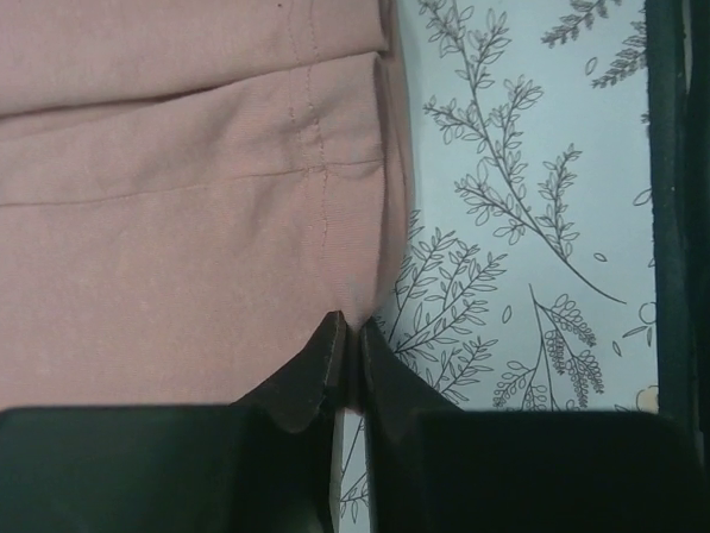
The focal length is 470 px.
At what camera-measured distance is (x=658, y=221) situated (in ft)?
0.472

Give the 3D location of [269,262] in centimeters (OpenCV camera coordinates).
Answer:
(-2.9, -0.1, 15.8)

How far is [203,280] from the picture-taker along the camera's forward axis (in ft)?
0.531

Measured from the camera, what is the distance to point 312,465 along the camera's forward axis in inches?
2.67

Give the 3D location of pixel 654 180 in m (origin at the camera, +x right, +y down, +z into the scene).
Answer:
(0.092, -0.027, 0.142)

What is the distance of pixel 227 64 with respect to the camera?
14.6cm

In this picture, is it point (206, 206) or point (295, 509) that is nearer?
point (295, 509)

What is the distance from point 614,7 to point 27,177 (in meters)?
0.202

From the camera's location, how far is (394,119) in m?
0.145

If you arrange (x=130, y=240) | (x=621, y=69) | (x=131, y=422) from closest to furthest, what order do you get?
(x=131, y=422) → (x=621, y=69) → (x=130, y=240)

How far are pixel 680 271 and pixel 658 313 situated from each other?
0.58 inches

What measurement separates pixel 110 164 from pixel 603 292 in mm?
168

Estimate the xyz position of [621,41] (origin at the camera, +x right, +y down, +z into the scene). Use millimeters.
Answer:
(80, -67, 138)

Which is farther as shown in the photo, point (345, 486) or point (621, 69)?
point (345, 486)

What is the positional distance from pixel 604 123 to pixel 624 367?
0.254 feet

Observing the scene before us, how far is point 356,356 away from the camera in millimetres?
141

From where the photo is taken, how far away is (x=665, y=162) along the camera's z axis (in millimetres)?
141

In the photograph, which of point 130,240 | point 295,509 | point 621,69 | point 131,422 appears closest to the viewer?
point 131,422

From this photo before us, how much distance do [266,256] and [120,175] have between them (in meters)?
0.057

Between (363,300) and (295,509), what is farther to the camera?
(363,300)

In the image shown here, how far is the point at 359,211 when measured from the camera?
0.150 metres

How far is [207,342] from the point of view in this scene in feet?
0.540

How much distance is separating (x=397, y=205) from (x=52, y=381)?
0.146m
